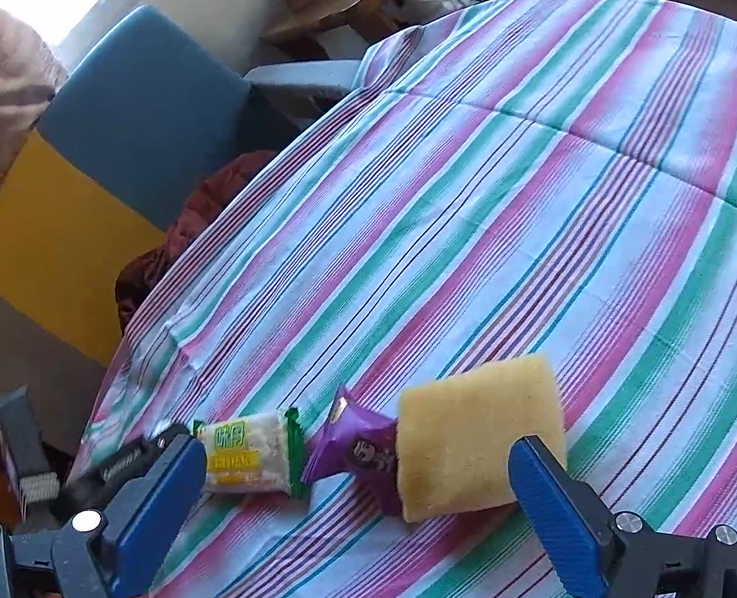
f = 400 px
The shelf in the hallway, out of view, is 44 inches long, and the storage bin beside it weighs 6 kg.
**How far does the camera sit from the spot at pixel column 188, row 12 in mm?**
Roughly 808 mm from the viewpoint.

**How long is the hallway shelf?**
44 inches

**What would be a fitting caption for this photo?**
Gripper reaching toward snacks and a sponge

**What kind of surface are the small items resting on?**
A striped cloth

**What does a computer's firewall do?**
It monitors network traffic and blocks connections that aren't allowed.

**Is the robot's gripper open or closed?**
Open

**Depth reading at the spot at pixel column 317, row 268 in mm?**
301 mm from the camera.

